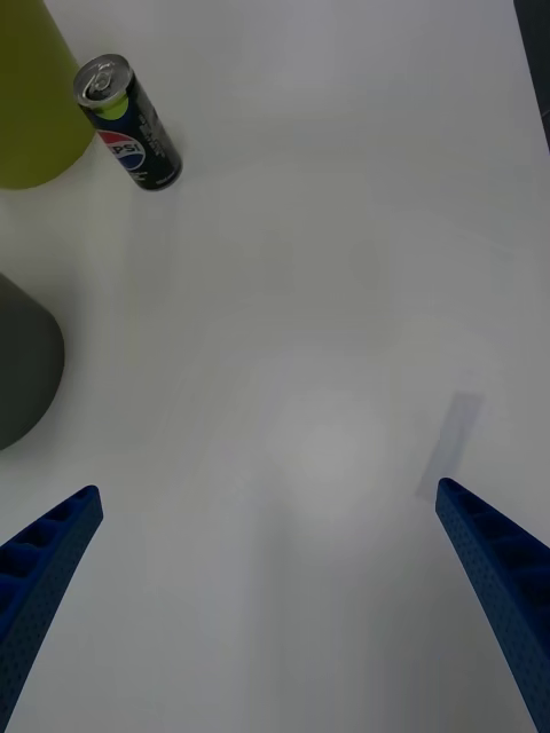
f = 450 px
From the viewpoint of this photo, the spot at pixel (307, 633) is 30 centimeters away.
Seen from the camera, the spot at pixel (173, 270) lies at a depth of 42 centimeters.
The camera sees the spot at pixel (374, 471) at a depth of 33 centimeters.
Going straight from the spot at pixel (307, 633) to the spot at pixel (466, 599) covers 11 centimeters.
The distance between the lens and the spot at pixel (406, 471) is 33 centimeters.
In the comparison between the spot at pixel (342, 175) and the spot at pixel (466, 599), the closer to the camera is the spot at pixel (466, 599).
